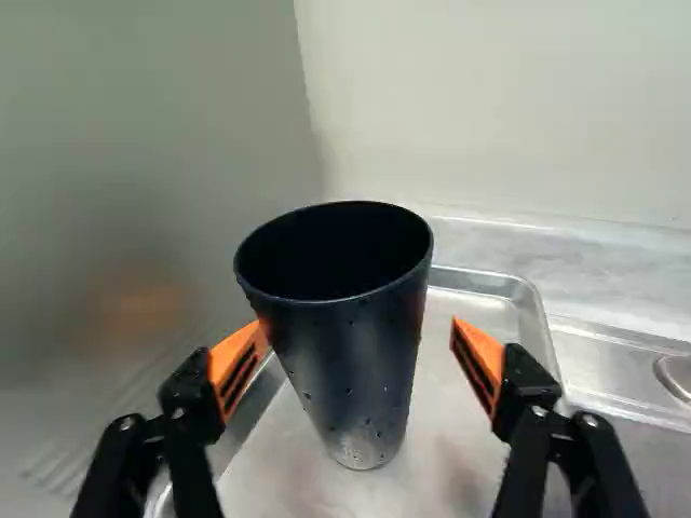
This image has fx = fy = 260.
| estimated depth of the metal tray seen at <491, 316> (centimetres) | 28.7 |
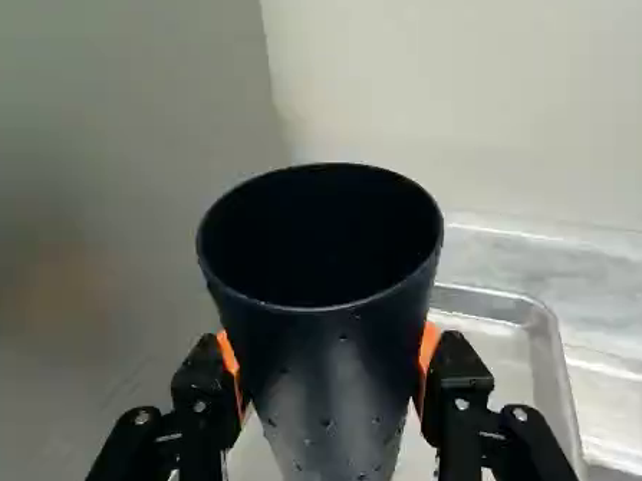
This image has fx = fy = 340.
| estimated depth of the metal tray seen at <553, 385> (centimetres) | 24.6 |
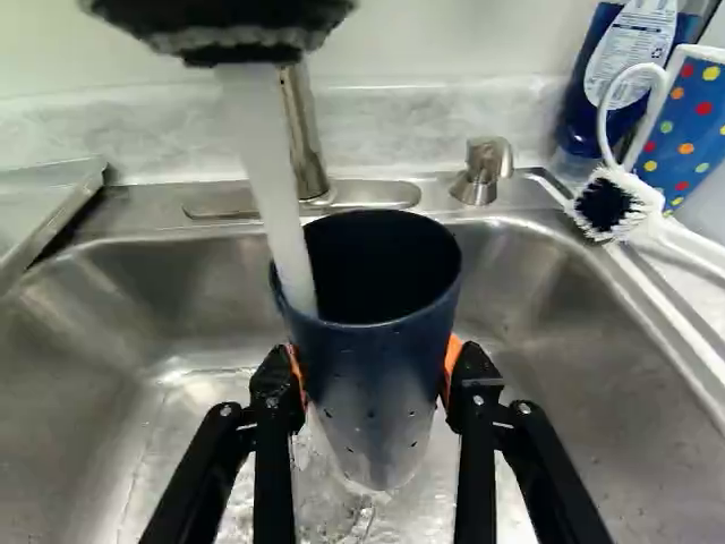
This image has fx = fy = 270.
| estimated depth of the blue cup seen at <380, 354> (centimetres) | 8.3 |
